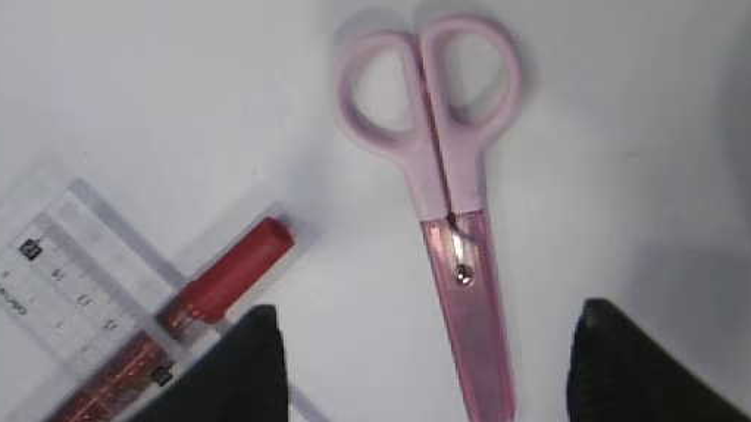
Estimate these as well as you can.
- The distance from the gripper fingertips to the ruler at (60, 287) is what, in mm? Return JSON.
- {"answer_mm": 129}
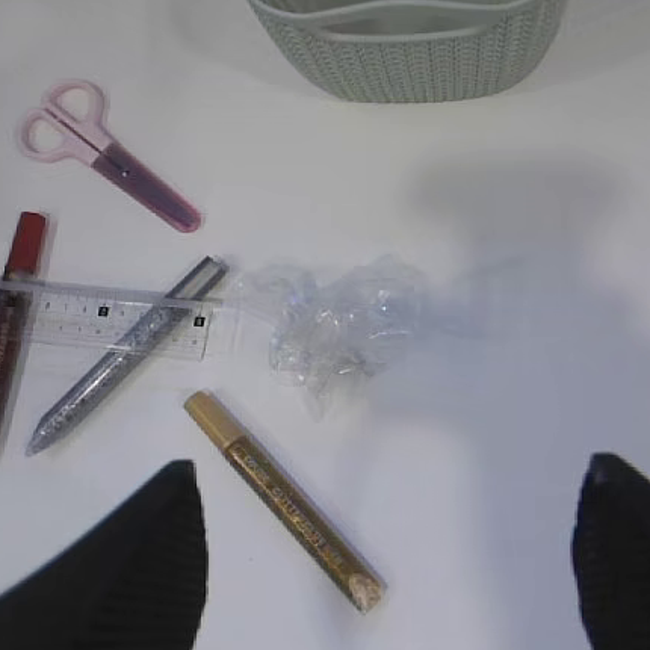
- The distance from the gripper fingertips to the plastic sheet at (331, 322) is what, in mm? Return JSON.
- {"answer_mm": 254}
